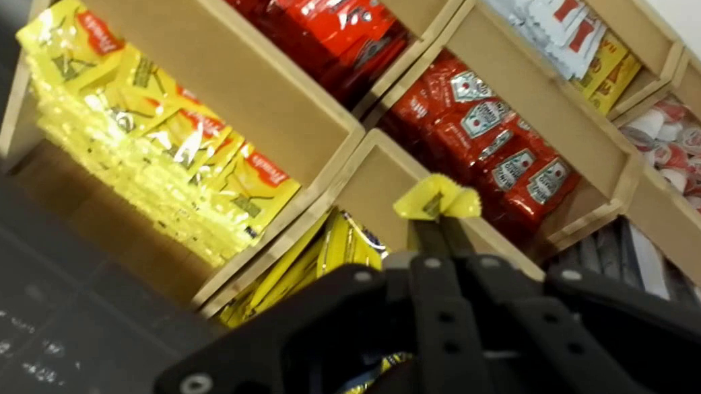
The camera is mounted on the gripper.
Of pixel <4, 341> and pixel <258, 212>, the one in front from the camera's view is pixel <258, 212>.
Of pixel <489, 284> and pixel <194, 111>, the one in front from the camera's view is pixel <489, 284>.
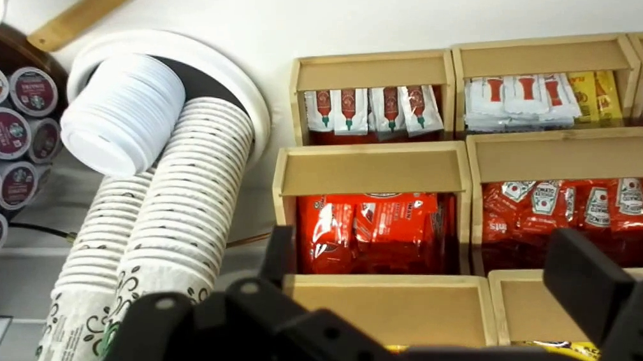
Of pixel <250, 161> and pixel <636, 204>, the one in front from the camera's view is pixel <636, 204>.
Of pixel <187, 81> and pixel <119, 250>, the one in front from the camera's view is pixel <119, 250>.
